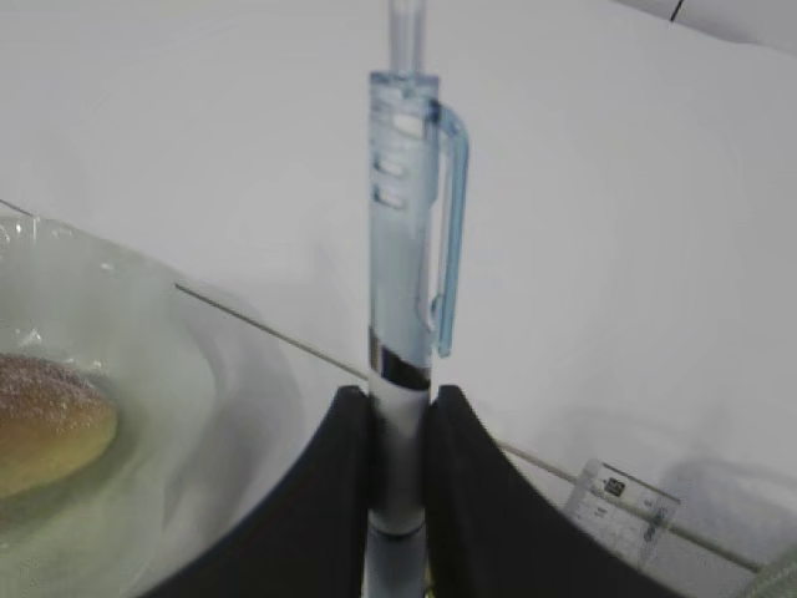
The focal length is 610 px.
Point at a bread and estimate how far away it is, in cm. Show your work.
Position in the image: (44, 425)
Opposite edges: (59, 365), (59, 480)
Size in pixels = 480 - 365 = 115 px
True size ≈ 5.1 cm
Depth = focal length · true size / size in pixels = 610 · 5.1 / 115 = 27.1 cm
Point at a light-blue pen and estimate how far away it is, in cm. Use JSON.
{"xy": [407, 300], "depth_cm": 10.2}
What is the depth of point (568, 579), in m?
0.061
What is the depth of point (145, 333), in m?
0.310
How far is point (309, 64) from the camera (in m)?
0.543
